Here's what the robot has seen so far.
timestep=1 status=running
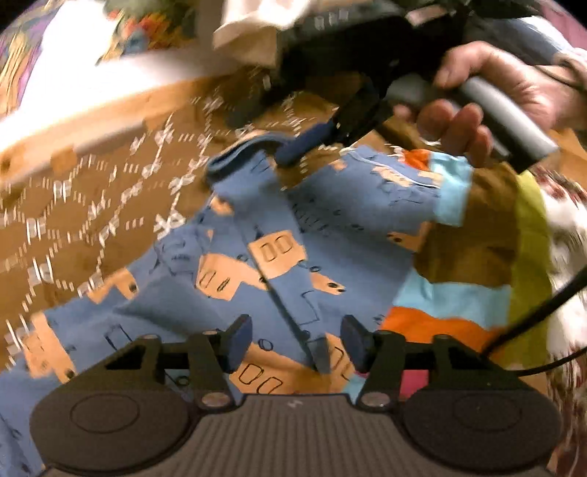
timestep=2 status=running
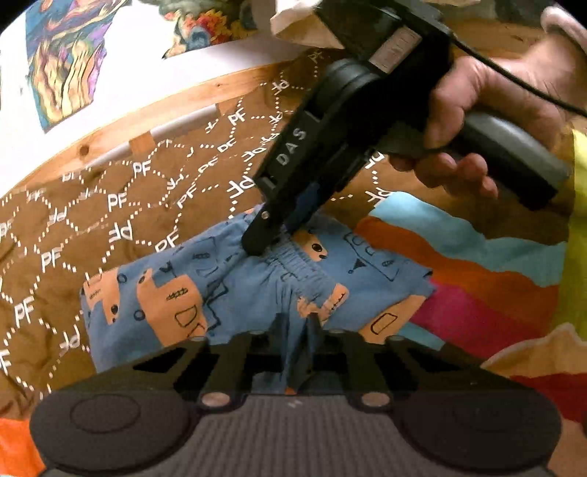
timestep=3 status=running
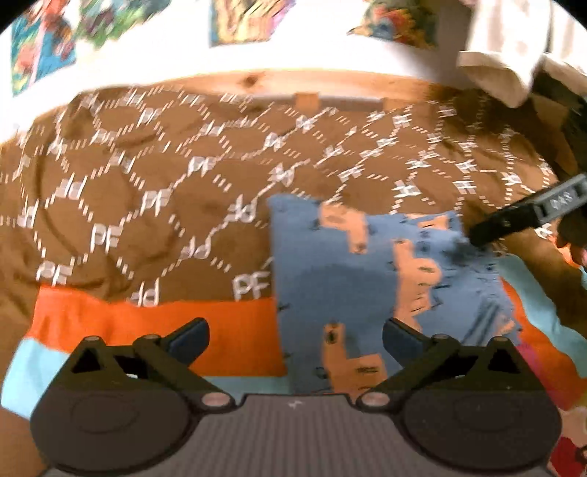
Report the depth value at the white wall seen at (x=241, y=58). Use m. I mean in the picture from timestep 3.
0.431 metres or so.
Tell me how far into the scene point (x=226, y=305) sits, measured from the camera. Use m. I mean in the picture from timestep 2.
Around 0.171 metres.
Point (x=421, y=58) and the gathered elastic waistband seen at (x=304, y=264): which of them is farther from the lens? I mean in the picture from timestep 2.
That would be the gathered elastic waistband seen at (x=304, y=264).
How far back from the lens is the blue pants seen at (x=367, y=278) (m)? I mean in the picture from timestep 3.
0.195 metres or so.
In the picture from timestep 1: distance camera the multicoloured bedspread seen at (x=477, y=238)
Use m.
I'd estimate 0.230 metres.
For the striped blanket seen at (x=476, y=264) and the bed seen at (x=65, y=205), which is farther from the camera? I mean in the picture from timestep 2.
I think the bed.
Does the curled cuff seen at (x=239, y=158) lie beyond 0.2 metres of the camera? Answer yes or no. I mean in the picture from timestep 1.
Yes.
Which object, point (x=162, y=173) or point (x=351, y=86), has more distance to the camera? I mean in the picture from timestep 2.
Point (x=162, y=173) is deeper.
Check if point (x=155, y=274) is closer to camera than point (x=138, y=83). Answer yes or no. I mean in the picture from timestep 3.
Yes.
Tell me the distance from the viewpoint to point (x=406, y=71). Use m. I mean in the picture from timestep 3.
It's roughly 0.487 metres from the lens.
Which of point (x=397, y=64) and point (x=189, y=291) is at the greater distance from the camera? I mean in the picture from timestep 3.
Point (x=397, y=64) is more distant.
